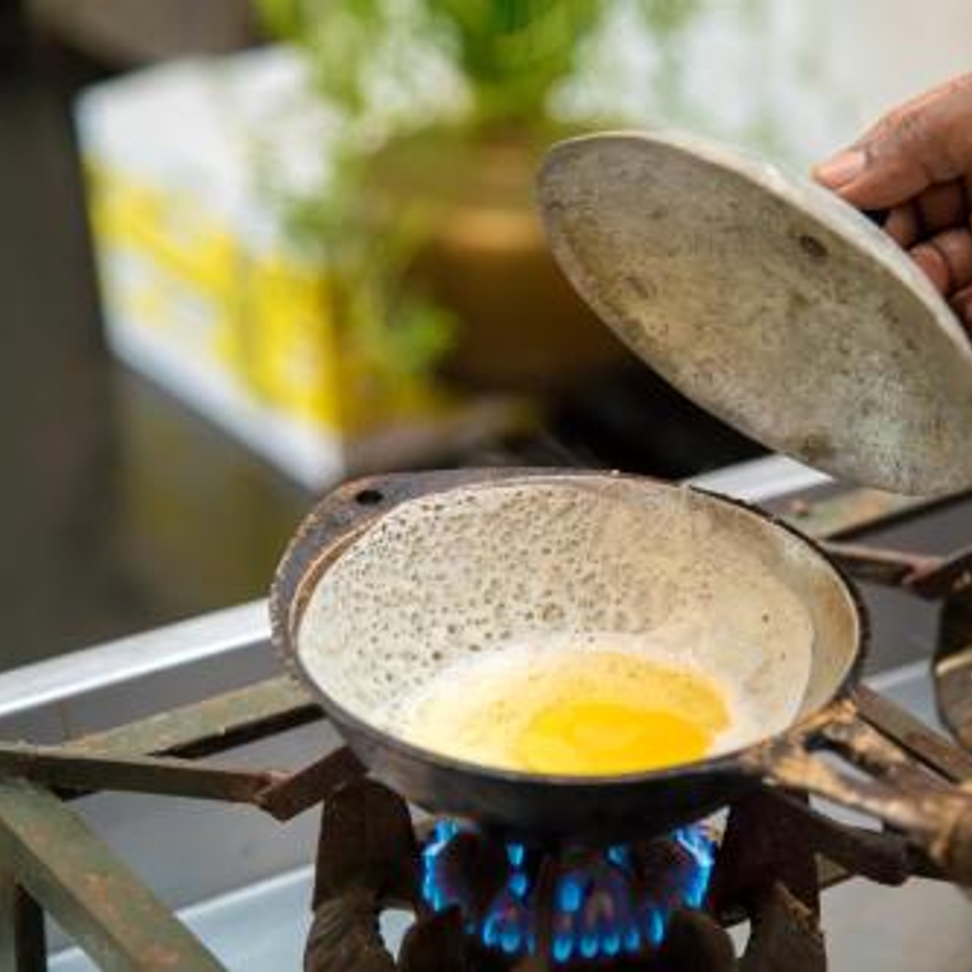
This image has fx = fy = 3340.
(1) Give the depth of the metal lid relative to the camera. Answer in cm.
Solution: I'd estimate 94.5 centimeters.
(2) Before I go further, how long is the frying pan rim? Answer in cm.
Solution: That's around 14.5 centimeters.
